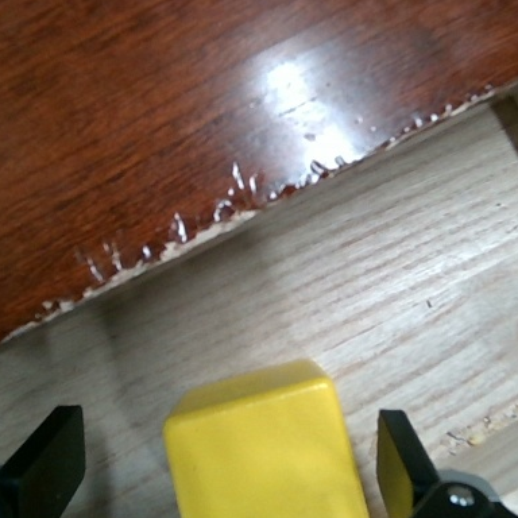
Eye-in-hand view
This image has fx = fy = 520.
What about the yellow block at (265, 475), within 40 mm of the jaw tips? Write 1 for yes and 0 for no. 1
